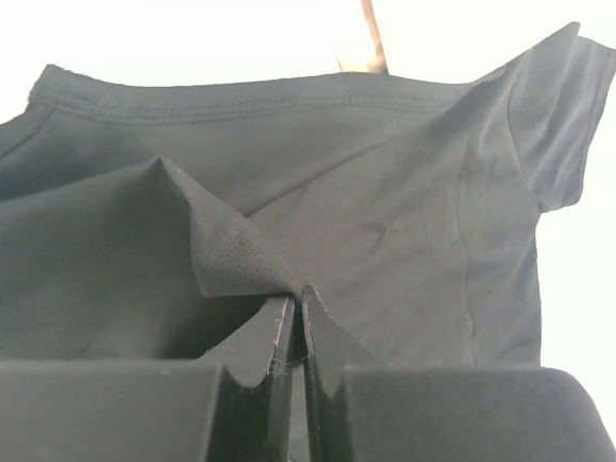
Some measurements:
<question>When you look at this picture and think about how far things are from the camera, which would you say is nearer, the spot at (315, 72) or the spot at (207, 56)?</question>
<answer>spot at (207, 56)</answer>
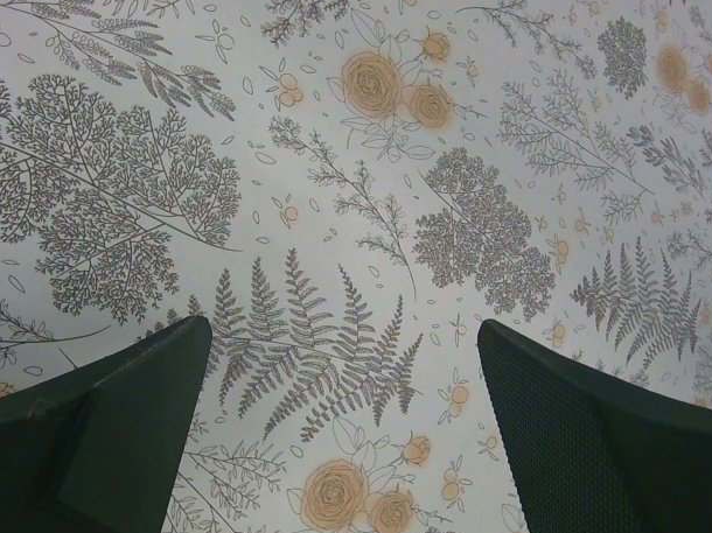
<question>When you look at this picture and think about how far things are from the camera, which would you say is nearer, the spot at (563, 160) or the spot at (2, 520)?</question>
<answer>spot at (2, 520)</answer>
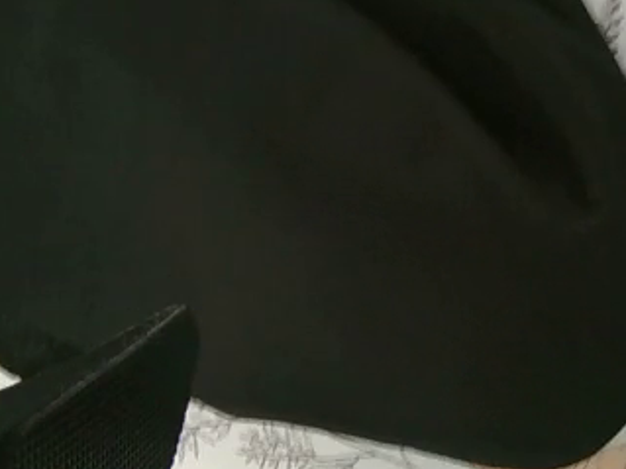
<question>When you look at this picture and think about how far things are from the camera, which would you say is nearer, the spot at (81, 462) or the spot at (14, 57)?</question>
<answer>spot at (81, 462)</answer>
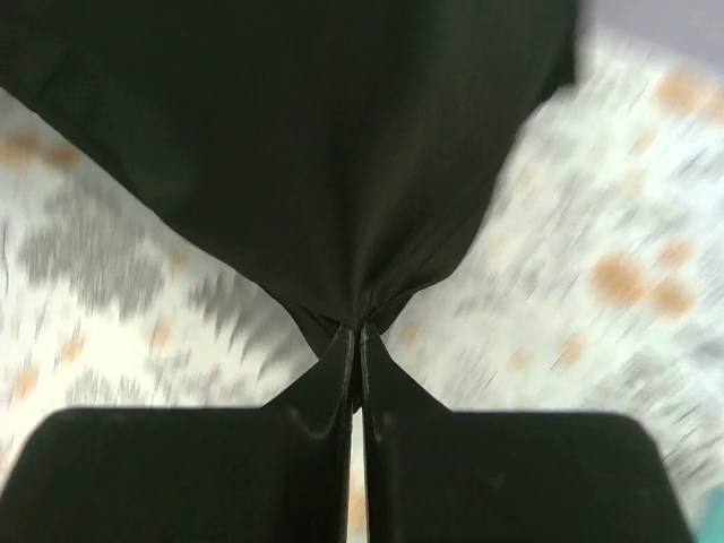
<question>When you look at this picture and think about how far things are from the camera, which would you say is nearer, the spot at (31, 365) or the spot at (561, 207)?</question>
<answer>spot at (31, 365)</answer>
